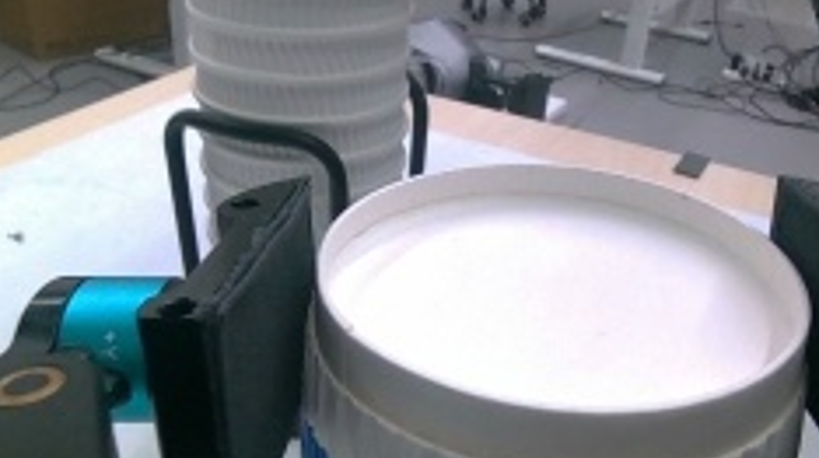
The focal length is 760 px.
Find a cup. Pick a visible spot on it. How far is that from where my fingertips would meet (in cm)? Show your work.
Where the fingertips would meet: at (545, 265), depth ≈ 11.2 cm
Cup: at (554, 375), depth ≈ 8.0 cm
Ahead = object depth - fingertip depth = 8.0 - 11.2 = -3.2 cm
Right of the fingertips ≈ -0.2 cm
Down from the fingertips ≈ 1.0 cm
Straight-line distance = sqrt(ahead^2 + right^2 + down^2) = sqrt((-3.2)^2 + (-0.2)^2 + 1.0^2) = 3.4 cm
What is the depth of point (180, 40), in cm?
219.0
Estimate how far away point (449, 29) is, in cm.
215.4
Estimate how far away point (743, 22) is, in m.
3.50
